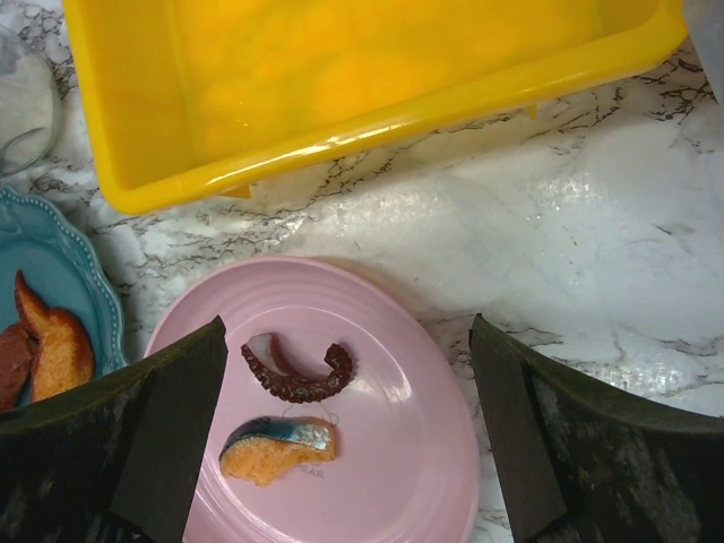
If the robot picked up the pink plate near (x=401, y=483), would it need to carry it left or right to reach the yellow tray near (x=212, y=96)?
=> Left.
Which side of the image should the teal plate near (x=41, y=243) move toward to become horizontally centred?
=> Right.
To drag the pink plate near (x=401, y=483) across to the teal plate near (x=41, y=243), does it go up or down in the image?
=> Up.
